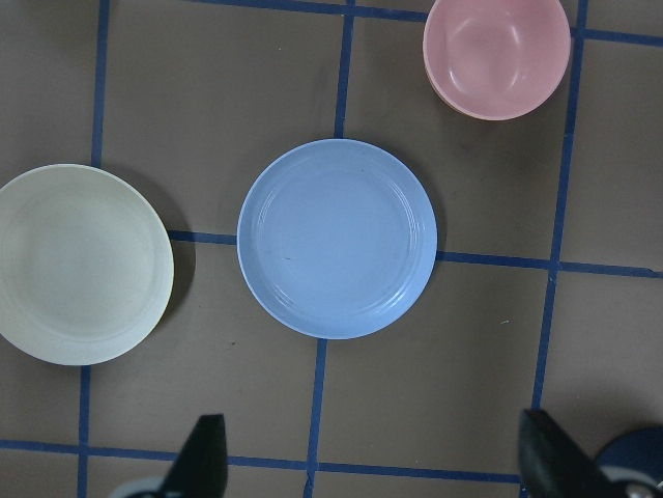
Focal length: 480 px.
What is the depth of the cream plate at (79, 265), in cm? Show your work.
Real span ≈ 20.1 cm
Edges: (87, 166), (87, 365)
Span in pixels = 365 − 166 = 199 px
Depth = focal length × real span ÷ span in pixels = 480 × 20.1 ÷ 199 = 48.5 cm
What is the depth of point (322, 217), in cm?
50.0
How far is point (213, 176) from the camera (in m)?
0.50
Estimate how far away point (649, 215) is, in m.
0.51
